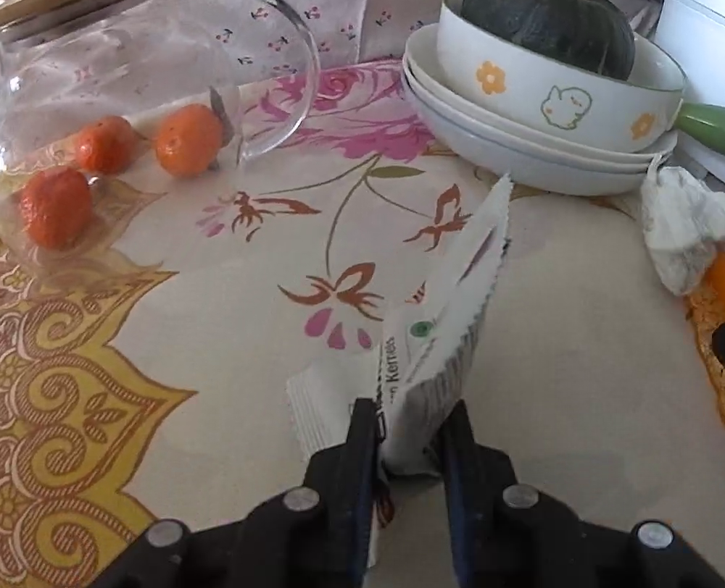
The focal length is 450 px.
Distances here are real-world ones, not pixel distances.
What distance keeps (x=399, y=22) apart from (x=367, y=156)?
15.7cm

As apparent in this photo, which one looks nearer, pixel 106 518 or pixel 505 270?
pixel 106 518

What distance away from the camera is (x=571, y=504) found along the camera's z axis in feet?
0.39

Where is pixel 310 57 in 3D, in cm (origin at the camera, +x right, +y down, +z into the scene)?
(-2.4, -10.1, 17.1)

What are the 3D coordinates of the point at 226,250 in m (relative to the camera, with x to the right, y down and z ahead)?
(-0.060, -0.019, 0.188)

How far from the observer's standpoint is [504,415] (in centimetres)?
14.0

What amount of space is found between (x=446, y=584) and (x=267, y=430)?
0.238 feet

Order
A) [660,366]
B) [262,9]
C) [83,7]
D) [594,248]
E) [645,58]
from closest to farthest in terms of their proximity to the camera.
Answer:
[83,7] < [660,366] < [594,248] < [645,58] < [262,9]

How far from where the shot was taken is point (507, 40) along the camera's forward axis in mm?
173

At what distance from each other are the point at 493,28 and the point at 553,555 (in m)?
0.21

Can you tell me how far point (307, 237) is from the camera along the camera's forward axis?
0.638 feet

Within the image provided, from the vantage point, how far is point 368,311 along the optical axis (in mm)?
169

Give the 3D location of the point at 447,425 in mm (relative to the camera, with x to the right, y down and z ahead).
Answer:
(20, 31, 102)

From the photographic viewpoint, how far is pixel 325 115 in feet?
0.88

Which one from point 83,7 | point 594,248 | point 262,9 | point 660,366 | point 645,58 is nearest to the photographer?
point 83,7

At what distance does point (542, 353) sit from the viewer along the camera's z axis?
157 mm

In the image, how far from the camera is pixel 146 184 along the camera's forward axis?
8.62 inches

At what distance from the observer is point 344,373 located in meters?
0.15

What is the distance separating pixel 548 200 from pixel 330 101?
0.16 m

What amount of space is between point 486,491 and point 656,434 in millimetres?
101

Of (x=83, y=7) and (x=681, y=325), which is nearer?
(x=83, y=7)

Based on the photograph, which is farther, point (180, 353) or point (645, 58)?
point (645, 58)

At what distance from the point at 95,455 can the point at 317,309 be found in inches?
3.92
